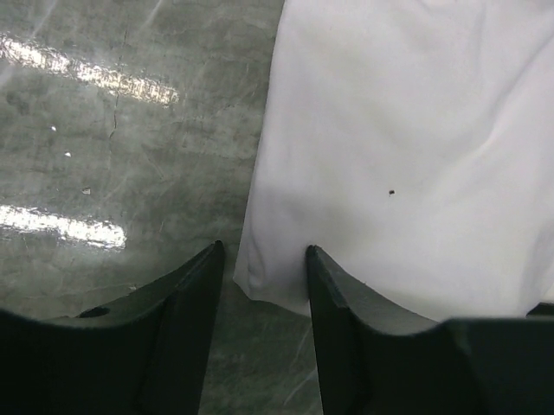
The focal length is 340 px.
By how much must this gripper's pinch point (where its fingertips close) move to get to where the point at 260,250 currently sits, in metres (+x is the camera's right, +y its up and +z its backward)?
(-0.001, -0.001, -0.003)

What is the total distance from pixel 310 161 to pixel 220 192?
0.042 m

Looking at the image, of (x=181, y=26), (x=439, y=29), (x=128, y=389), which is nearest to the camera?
(x=128, y=389)

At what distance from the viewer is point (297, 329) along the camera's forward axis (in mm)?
170

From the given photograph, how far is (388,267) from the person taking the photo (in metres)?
0.162

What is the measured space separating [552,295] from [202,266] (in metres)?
0.206

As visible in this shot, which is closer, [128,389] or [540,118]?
[128,389]

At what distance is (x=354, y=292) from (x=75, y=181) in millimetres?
114

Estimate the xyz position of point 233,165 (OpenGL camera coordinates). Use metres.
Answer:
(-0.019, 0.019, -0.150)

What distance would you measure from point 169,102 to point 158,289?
0.270ft

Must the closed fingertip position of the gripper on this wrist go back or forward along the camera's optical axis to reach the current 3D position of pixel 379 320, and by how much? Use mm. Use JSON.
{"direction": "back", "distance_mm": 81}

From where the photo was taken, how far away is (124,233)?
0.141m

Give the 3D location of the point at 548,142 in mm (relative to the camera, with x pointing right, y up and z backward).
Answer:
(144, 36, -177)

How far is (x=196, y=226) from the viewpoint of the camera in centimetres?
14.9

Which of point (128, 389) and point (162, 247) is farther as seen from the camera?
point (162, 247)

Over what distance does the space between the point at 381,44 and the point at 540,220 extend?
0.413 ft

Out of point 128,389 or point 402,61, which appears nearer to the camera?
point 128,389

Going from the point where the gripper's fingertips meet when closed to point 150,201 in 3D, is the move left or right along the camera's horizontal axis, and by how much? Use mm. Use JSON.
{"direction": "left", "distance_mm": 47}

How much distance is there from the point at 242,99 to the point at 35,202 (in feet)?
0.304

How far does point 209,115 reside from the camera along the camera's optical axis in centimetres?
14.4

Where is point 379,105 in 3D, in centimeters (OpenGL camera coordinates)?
(4.7, 4.7, -15.4)

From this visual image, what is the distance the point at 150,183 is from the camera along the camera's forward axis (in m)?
0.141

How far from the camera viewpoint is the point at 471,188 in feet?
0.551

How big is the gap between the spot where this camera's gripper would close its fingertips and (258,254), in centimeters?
0.5

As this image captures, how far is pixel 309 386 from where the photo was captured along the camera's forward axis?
0.176 m

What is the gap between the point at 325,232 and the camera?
15.6cm

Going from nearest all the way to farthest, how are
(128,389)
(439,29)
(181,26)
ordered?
(128,389), (181,26), (439,29)
